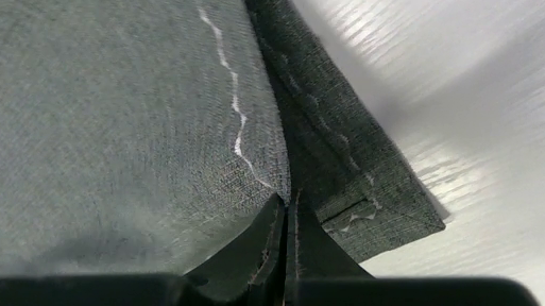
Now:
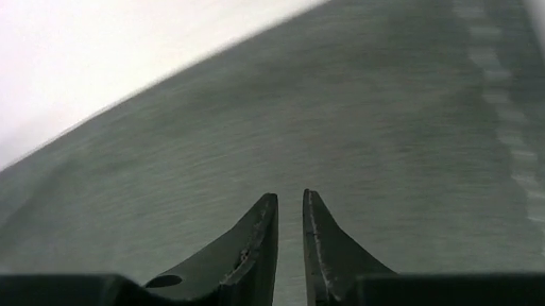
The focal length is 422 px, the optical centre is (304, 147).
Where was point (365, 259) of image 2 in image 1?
on the gripper
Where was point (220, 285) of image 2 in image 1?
on the gripper
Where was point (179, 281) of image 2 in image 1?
on the gripper
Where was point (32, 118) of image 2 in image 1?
out of view
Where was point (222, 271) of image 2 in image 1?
on the gripper
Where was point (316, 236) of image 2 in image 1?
on the gripper
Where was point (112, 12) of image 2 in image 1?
out of view
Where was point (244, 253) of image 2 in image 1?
on the gripper
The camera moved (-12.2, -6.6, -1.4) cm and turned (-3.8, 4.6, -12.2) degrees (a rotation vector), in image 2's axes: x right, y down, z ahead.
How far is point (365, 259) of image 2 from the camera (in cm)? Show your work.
Same point in image 1: it moves with the camera, so can't triangulate
Depth ≈ 8.8 cm
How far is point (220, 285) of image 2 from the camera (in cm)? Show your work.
Same point in image 1: it moves with the camera, so can't triangulate
Depth ≈ 7.1 cm
